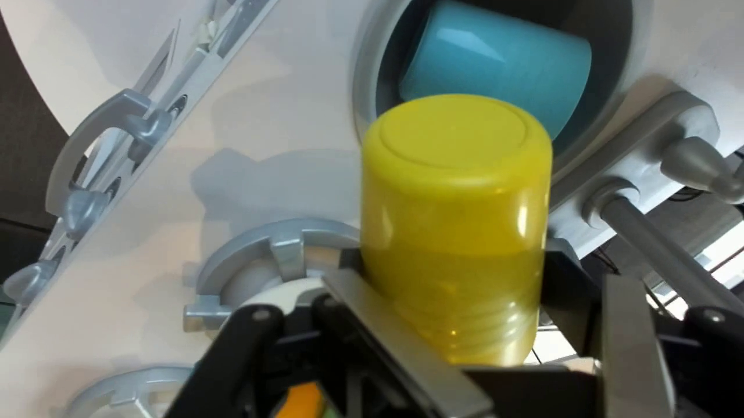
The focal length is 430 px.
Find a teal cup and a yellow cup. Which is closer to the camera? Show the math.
Teal cup: pixel (500, 67), depth ~ 21.0 cm
Yellow cup: pixel (456, 191), depth ~ 11.0 cm
Comparison: 11.0 < 21.0
Closer: yellow cup
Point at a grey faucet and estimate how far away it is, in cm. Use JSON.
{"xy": [633, 151], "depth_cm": 26.0}
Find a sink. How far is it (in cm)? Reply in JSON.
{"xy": [372, 64], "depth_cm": 19.5}
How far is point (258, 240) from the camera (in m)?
0.232
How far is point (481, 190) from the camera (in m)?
0.110
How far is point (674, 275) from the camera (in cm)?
24.2
